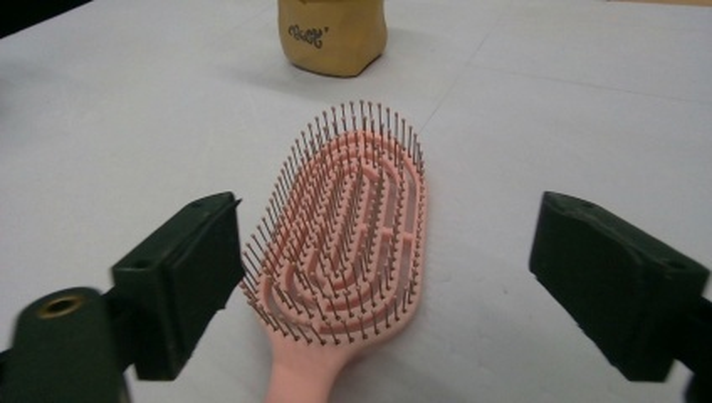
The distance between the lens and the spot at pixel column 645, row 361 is 2.7 inches.
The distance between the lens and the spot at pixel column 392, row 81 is 10.7 inches.
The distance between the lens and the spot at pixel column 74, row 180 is 9.1 inches.
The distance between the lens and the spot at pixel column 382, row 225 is 6.7 inches.
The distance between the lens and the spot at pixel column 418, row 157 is 8.4 inches.
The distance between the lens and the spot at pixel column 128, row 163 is 9.4 inches.
